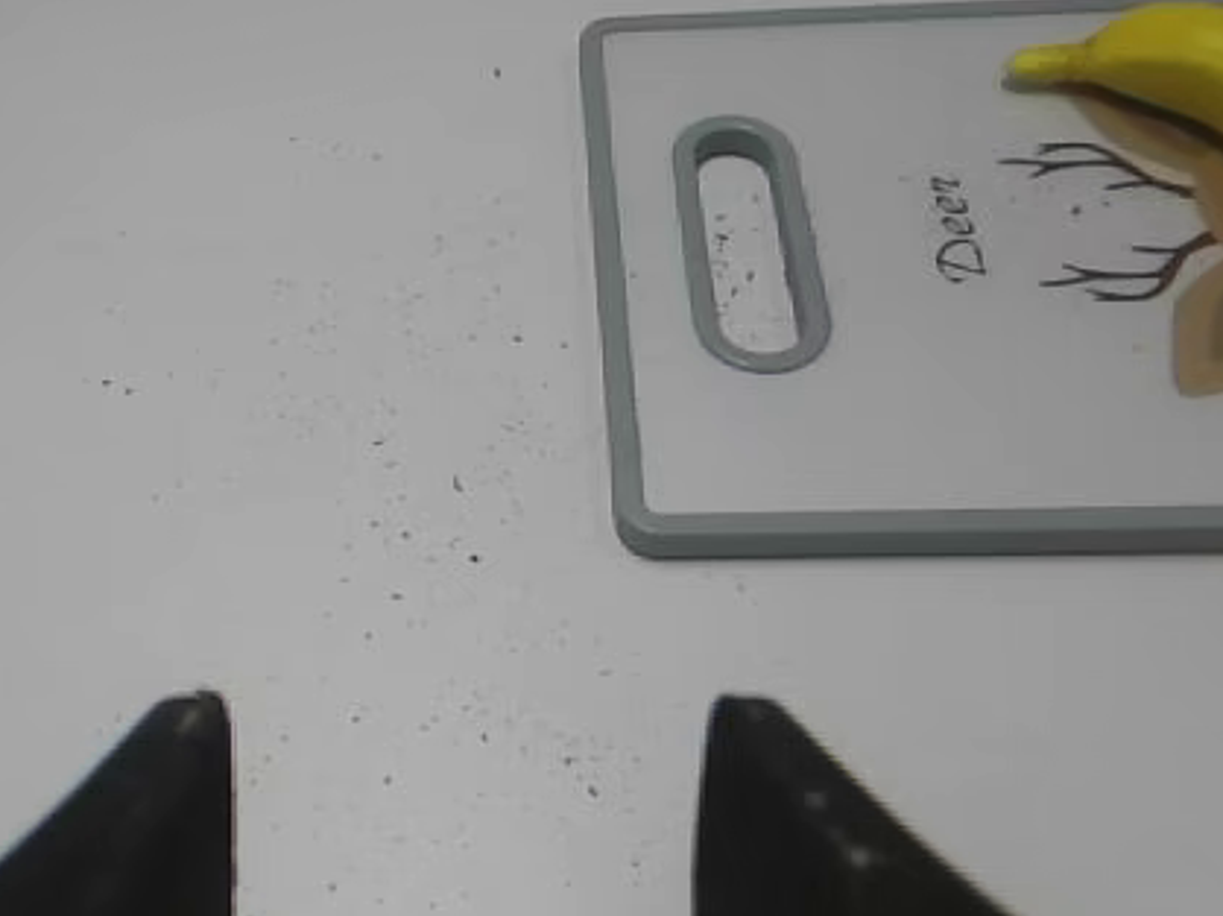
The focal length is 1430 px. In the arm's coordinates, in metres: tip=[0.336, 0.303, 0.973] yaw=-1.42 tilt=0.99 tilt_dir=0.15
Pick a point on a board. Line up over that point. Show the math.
Board: pixel (636, 291)
Spot straight below the gripper: below the picture
Error right in the picture ≈ 0.058 m
Error up in the picture ≈ 0.254 m
Picture right, in the arm's axes = (cos(yaw), sin(yaw)) = (cos(-1.42), sin(-1.42)) = (0.150, -0.989)
Picture up, in the arm's axes = (-sin(yaw), cos(yaw)) = (0.989, 0.150)
Move = error right × picture right + error up × picture up = 0.058 × (0.150, -0.989) + 0.254 × (0.989, 0.150) = (0.260, -0.019) m
Target = tip + move = (0.336, 0.303) + (0.260, -0.019) = (0.596, 0.284) m
Distance to move = √(0.260² + (-0.019)²) = 0.261 m
Lined up already (within 0.02 m)? 0.261 ≥ 0.02, so no
